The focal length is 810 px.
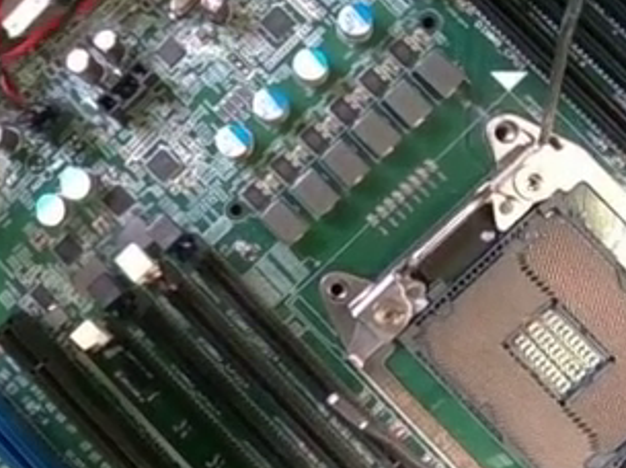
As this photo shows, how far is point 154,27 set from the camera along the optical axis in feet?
0.676

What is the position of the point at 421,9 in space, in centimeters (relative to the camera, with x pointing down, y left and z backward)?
(-5.6, -2.6, -20.7)

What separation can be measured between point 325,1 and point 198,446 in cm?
11.7

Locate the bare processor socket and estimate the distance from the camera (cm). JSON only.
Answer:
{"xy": [559, 352], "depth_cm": 20.8}

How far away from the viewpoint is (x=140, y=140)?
0.207 metres

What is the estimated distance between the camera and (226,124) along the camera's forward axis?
206 millimetres

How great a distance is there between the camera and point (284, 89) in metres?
0.207

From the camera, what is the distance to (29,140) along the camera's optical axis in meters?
0.206

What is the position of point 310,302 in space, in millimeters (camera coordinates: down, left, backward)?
(18, 1, -208)

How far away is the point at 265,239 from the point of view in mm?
207

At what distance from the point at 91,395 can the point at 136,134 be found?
0.224ft

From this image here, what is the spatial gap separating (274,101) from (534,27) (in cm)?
6.4

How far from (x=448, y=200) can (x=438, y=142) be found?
15 mm

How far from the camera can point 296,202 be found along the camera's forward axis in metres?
0.207

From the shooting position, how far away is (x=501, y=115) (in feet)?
0.673
